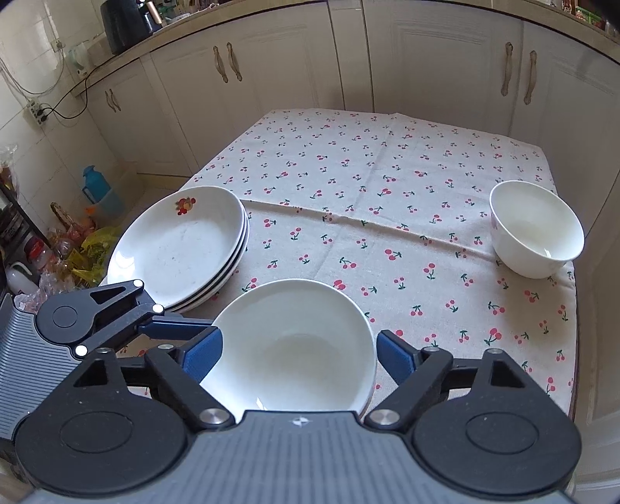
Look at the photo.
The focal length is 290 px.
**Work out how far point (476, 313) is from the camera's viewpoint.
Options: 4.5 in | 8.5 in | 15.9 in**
8.5 in

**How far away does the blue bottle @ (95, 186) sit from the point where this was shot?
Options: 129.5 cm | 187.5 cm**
129.5 cm

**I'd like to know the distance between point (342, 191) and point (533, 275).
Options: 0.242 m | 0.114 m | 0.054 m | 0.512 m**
0.242 m

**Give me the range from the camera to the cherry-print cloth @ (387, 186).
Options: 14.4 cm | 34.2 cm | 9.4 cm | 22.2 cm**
34.2 cm

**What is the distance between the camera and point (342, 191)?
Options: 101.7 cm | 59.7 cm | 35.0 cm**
35.0 cm

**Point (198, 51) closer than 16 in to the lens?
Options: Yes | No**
No

